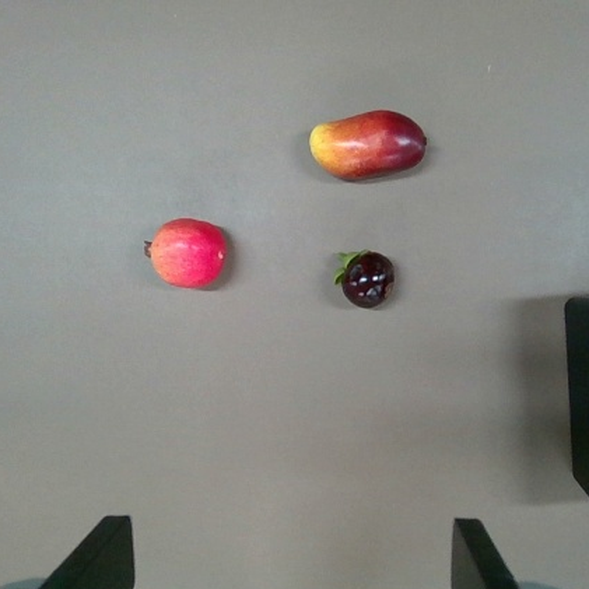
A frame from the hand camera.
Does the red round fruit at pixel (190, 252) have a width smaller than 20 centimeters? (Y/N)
Y
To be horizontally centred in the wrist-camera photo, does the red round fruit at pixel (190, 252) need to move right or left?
right
